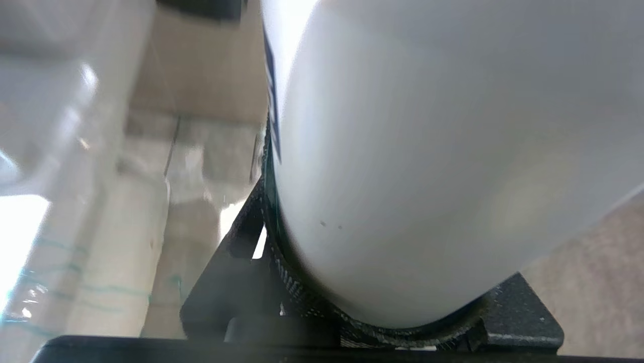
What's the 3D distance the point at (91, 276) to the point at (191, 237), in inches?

8.5 in

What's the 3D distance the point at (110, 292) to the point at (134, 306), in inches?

2.9 in

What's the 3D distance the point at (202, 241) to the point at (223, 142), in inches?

8.7 in

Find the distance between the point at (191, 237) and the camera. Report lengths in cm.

61.1 cm

